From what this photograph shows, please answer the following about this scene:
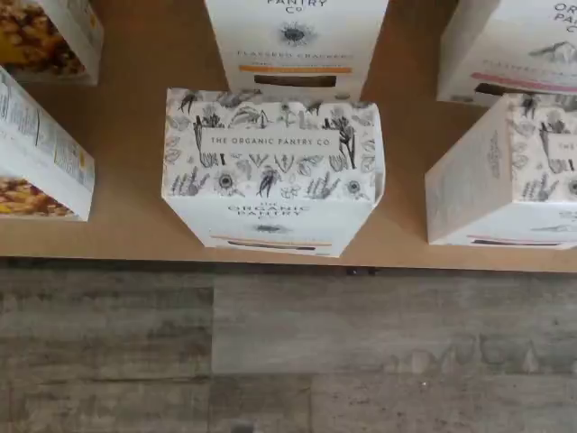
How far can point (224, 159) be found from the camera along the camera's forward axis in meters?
0.301

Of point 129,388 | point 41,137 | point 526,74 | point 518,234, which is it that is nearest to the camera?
point 41,137

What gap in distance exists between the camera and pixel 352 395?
0.526m

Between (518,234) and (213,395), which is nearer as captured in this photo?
(518,234)

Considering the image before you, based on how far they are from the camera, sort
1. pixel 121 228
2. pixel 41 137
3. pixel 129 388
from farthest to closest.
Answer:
1. pixel 129 388
2. pixel 121 228
3. pixel 41 137

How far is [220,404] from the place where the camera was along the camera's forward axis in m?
0.521

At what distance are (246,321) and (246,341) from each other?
0.063ft

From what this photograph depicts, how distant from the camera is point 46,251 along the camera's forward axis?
475mm

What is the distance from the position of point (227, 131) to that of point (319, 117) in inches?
2.04

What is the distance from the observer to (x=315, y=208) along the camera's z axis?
32.0cm

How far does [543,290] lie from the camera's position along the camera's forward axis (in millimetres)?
551

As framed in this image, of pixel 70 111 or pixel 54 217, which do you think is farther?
pixel 70 111

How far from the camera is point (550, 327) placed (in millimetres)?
544

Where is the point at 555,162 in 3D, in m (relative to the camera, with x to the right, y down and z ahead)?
(0.147, -0.036, 0.310)

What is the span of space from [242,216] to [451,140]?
25.7 cm

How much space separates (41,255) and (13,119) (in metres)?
0.174

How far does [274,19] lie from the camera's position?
379 millimetres

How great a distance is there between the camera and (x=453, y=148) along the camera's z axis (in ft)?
1.346

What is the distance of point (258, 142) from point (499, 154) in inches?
5.65

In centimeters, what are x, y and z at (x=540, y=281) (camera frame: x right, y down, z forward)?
(24.7, 5.6, 55.3)

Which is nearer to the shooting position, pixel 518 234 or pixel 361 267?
pixel 518 234

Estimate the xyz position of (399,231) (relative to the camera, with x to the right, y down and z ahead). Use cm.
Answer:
(9.3, 0.4, 48.8)

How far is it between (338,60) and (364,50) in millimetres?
24
